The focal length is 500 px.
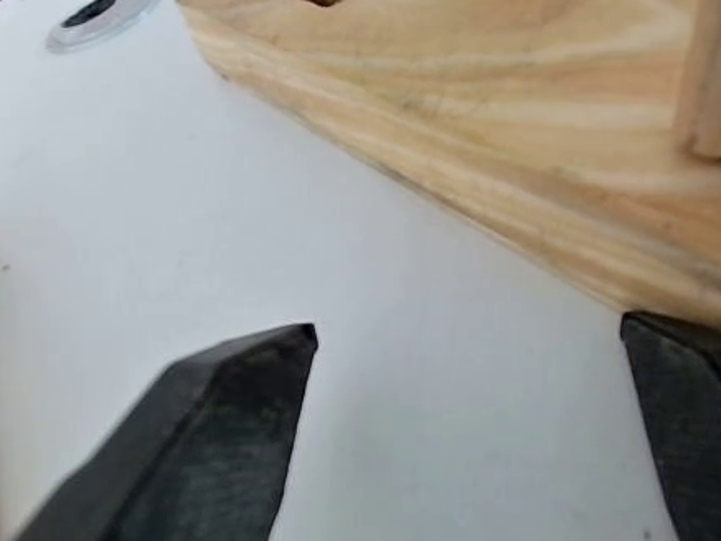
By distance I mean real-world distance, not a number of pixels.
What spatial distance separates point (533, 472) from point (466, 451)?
1.4cm

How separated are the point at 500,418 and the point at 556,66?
7.8 centimetres

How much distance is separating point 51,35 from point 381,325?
0.285 m

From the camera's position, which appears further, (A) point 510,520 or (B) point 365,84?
(B) point 365,84

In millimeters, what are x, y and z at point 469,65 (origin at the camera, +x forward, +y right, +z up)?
(112, 24, 45)

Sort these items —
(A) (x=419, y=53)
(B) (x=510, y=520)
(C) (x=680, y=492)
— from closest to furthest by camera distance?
(C) (x=680, y=492) < (B) (x=510, y=520) < (A) (x=419, y=53)

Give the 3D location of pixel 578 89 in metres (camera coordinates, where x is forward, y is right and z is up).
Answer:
(0.106, 0.047, 0.039)

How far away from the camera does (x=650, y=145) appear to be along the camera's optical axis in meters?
0.087

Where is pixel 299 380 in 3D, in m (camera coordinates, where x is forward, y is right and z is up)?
(0.089, -0.011, -0.019)

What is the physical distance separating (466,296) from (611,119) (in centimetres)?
4.9

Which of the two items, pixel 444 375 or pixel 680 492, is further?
pixel 444 375

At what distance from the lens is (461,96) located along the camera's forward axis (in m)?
0.111

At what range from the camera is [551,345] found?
0.103 metres

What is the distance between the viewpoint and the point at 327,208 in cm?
15.4

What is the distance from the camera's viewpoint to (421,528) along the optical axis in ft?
0.296

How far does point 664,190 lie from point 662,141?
0.50 inches

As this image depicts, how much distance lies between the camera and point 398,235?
138mm

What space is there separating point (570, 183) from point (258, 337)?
0.062 metres

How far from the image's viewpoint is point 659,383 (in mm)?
69

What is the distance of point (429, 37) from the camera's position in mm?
125

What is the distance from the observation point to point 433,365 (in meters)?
0.109

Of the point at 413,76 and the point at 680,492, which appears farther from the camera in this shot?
the point at 413,76

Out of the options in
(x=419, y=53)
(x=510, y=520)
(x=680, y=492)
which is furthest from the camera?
(x=419, y=53)
